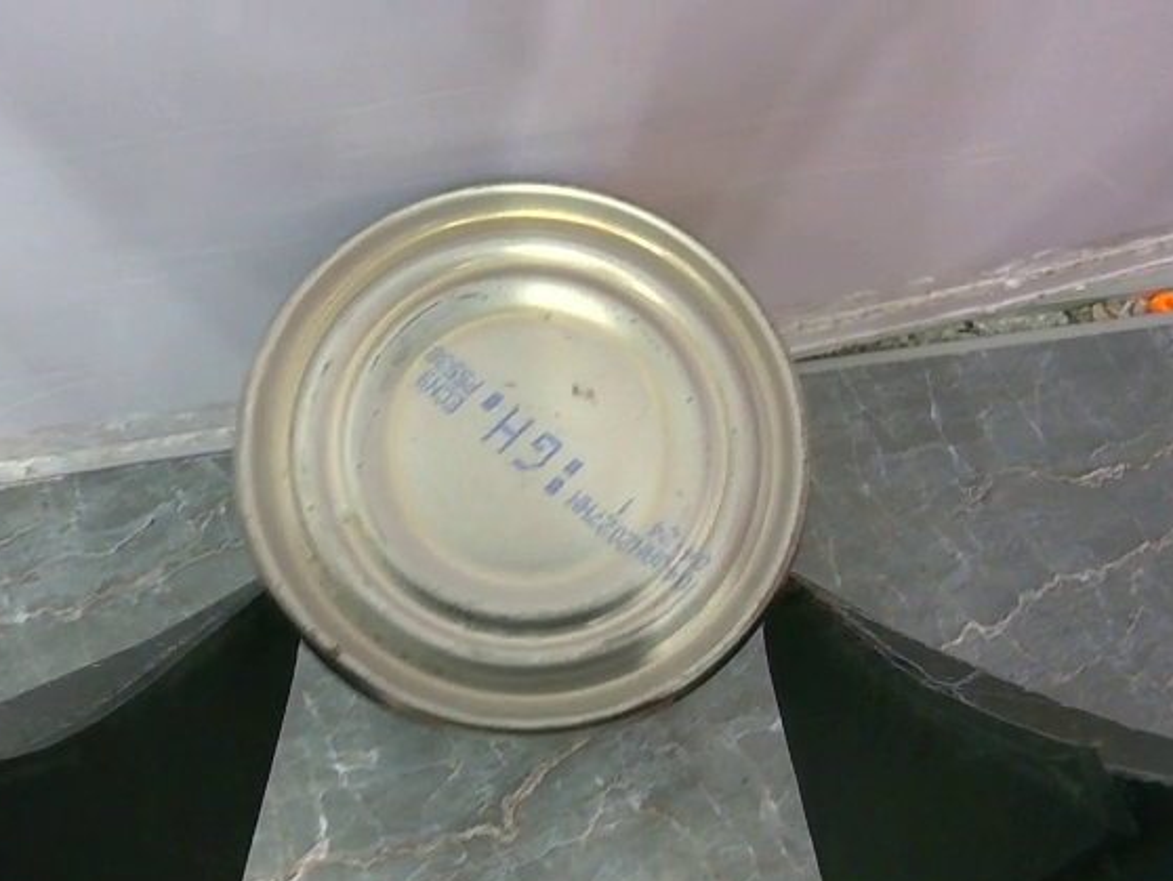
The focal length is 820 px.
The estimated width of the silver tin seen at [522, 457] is 8 centimeters.
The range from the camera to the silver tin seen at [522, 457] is 12 centimeters.
